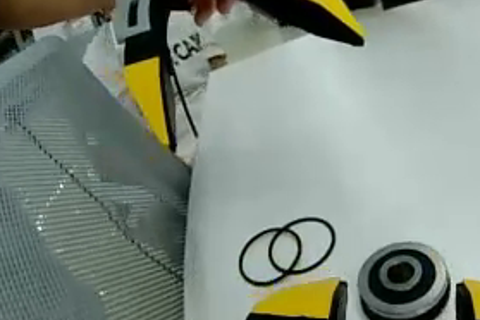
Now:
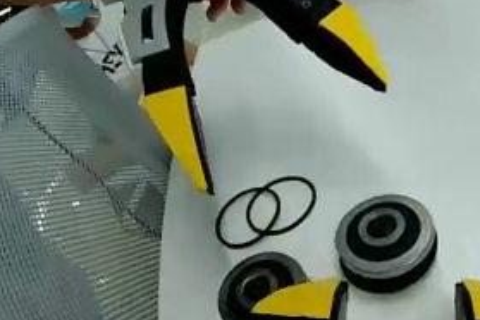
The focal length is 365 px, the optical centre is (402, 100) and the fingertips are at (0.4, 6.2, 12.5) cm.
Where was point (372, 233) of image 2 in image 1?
[392, 278]
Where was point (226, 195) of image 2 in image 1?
[246, 233]
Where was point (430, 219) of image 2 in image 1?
[444, 263]
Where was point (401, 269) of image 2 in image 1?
[417, 311]
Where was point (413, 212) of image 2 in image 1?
[429, 258]
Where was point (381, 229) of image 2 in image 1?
[399, 275]
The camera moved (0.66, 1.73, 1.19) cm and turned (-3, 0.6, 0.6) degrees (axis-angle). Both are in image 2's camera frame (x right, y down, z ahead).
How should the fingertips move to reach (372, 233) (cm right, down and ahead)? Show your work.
In image 1: (392, 278)
Lens distortion: too large to triangulate
Depth by eye ≈ 14.2 cm
Right of the camera ≈ -1.2 cm
Down from the camera ≈ 5.4 cm
From the fingertips = (right, down, depth) - fingertips = (-1.2, 5.4, 14.2) - (0.4, 6.2, 12.5) = (-1.6, -0.8, 1.7) cm
Would the fingertips close on that exact spot? no
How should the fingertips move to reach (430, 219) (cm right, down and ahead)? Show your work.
In image 1: (444, 263)
Lens distortion: too large to triangulate
Depth by eye ≈ 14.4 cm
Right of the camera ≈ 1.2 cm
Down from the camera ≈ 4.9 cm
From the fingertips = (right, down, depth) - fingertips = (1.2, 4.9, 14.4) - (0.4, 6.2, 12.5) = (0.8, -1.3, 1.9) cm
Would the fingertips close on that exact spot? no
